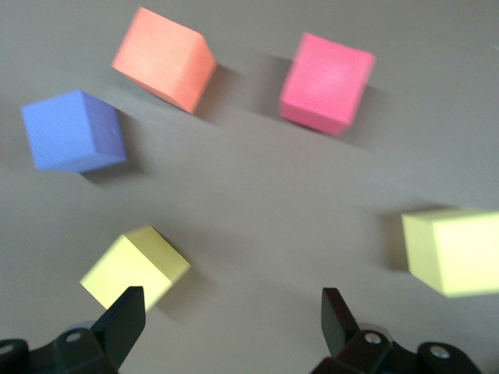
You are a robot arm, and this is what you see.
Determine how far the end effector tips are from the yellow block seen at column 141, row 259. Tell me briefly. -> Estimated at 13.6 centimetres.
Could you work out how far sideways the hand has to go to line up with the purple block seen at column 73, row 132? Tell me briefly. -> Best guess: 15.1 centimetres left.
Estimate how much forward motion is left before the fingertips draw even with the orange block seen at column 165, row 56. Tell me briefly. -> Looks like 11.4 centimetres.
